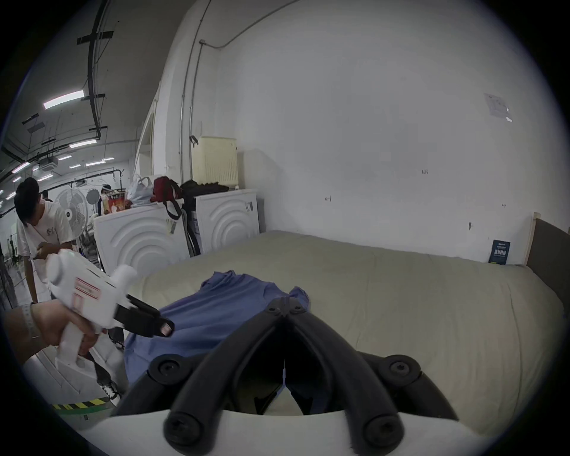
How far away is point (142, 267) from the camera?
717mm

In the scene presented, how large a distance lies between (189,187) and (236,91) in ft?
4.37

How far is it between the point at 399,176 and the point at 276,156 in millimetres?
978

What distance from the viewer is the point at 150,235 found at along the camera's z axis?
0.76 metres

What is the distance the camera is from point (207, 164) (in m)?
1.25

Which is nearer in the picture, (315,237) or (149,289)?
(149,289)

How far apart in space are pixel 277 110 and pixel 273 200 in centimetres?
81.6

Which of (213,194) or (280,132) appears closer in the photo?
(213,194)

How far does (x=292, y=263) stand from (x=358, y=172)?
71.5 centimetres

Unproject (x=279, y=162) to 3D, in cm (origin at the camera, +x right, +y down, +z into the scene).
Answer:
(-4.8, -55.2, 135.4)

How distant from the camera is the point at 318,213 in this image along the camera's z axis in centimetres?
123.6

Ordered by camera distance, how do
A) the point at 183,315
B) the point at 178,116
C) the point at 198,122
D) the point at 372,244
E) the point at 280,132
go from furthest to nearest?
the point at 198,122
the point at 178,116
the point at 280,132
the point at 372,244
the point at 183,315

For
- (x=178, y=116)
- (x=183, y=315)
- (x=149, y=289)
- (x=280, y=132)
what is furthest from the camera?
(x=178, y=116)

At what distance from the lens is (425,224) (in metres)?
0.79

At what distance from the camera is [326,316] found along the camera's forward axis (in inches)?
16.90

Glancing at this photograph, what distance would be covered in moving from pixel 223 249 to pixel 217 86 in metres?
2.26

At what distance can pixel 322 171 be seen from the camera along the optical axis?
1142 mm

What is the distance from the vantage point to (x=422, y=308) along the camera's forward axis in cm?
37.6

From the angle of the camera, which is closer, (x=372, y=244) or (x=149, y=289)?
(x=149, y=289)

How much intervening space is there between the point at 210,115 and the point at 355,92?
1773 mm

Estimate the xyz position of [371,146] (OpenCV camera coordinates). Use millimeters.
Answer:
(541, -512, 888)

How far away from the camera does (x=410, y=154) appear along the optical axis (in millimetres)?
754

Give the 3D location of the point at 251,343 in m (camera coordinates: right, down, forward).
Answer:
(-0.015, 0.051, 0.062)
